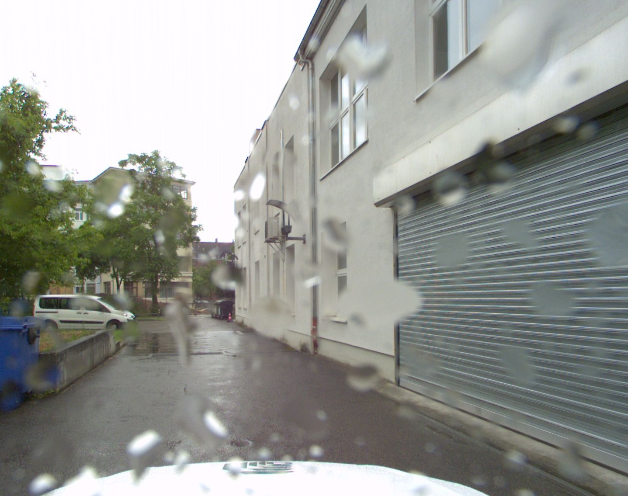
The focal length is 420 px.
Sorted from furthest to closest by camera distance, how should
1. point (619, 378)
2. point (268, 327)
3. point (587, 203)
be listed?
point (268, 327) > point (587, 203) > point (619, 378)

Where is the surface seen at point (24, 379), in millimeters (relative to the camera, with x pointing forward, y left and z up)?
(5367, 4166, -1835)

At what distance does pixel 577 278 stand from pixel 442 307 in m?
2.22

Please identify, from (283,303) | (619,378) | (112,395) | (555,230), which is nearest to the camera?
(619,378)

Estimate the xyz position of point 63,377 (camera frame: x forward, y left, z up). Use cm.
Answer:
(649, 430, -217)

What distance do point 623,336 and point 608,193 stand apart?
1268 mm

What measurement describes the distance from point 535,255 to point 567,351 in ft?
3.47

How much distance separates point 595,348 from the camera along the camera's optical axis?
14.3ft

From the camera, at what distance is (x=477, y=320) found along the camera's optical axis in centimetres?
581

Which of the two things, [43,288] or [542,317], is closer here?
[542,317]

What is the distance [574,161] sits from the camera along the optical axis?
4734 millimetres

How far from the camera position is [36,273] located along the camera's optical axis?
10.7 m

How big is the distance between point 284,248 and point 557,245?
426 inches

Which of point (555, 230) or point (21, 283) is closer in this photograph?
point (555, 230)

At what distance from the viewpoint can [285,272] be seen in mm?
14771

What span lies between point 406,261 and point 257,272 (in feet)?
44.7

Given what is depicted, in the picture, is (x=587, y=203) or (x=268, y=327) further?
(x=268, y=327)

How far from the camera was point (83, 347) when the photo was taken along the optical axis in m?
8.11

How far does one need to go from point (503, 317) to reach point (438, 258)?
1492mm

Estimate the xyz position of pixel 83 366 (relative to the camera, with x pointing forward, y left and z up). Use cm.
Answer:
(797, 480, -241)

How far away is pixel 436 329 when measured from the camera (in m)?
6.66

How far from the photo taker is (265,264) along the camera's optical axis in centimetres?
1773

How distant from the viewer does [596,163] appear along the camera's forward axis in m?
4.49
